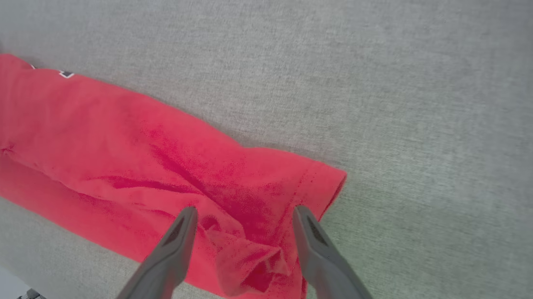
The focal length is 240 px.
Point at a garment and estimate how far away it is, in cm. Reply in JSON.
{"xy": [67, 143], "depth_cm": 17.4}
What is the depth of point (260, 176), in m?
0.13
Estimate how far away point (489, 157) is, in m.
0.12
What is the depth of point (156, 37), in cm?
19.0
